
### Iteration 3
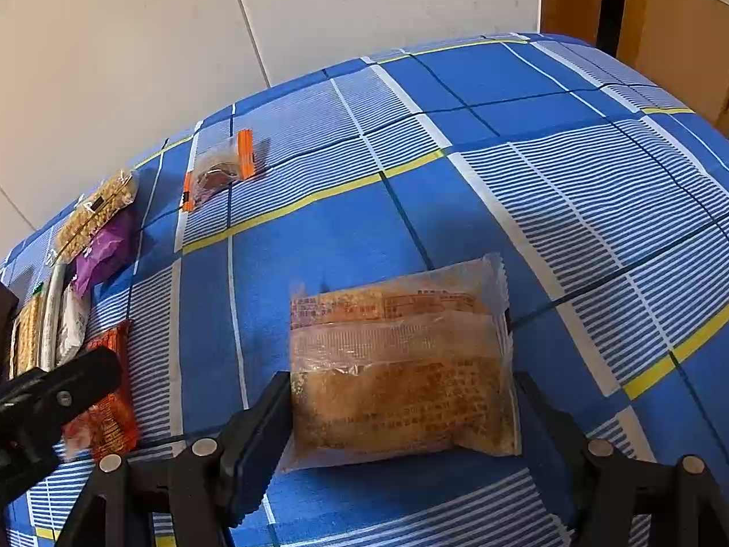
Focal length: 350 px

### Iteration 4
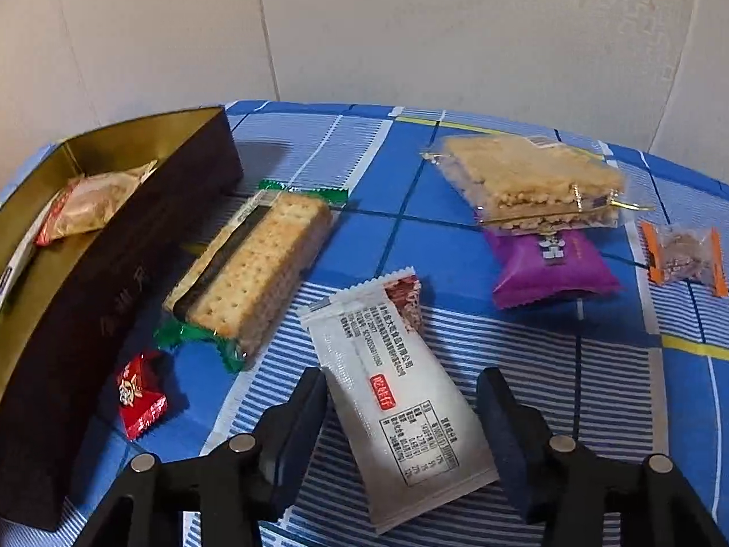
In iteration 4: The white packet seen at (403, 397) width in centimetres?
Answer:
4.0 cm
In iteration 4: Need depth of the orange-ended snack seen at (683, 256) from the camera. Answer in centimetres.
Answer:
14.3 cm
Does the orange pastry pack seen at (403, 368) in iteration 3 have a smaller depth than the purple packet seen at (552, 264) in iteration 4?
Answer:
yep
